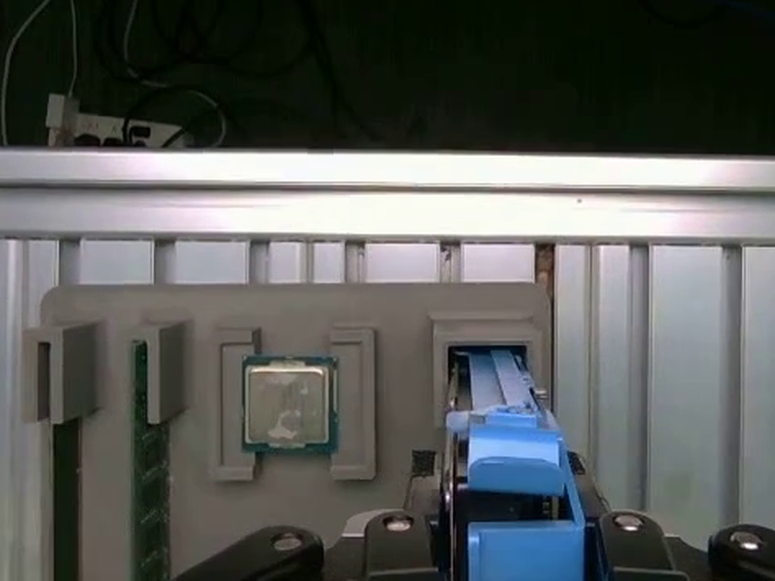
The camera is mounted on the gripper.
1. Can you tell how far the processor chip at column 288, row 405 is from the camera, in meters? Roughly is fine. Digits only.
0.25
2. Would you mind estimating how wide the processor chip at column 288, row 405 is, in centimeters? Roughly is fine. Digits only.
4
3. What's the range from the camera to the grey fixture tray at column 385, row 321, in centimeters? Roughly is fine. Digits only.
26
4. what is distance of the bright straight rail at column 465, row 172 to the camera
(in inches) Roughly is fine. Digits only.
11
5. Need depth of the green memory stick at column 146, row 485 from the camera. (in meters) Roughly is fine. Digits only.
0.24
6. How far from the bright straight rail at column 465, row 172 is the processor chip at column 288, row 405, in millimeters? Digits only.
117
